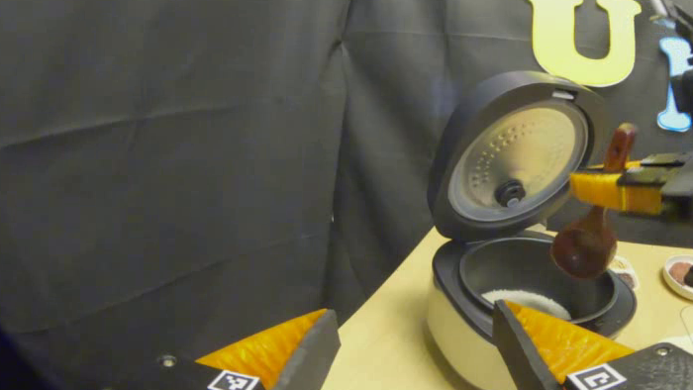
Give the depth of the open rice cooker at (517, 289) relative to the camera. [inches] ~17.8in
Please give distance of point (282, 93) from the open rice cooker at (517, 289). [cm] ~71.9cm
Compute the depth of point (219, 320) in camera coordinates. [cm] ~75.0cm
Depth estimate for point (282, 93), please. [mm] ~758mm
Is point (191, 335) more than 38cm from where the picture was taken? yes
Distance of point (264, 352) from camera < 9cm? no
